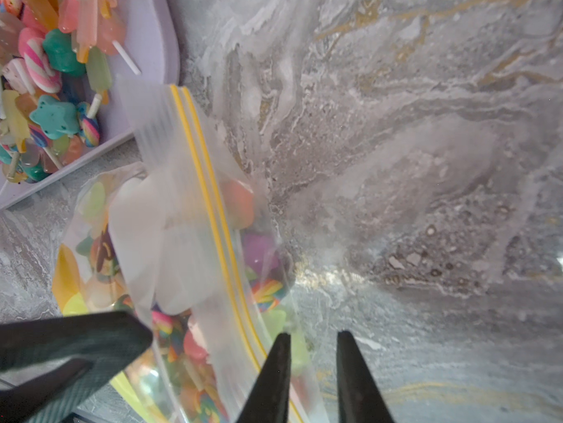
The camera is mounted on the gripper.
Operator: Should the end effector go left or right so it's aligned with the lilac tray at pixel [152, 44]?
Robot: Easy: left.
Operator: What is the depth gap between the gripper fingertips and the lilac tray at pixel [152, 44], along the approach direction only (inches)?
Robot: About 3.8 in along the axis.
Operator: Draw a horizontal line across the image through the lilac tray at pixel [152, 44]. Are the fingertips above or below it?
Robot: The fingertips appear below the lilac tray at pixel [152, 44] in the image.
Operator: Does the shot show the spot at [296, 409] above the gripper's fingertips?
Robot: No.
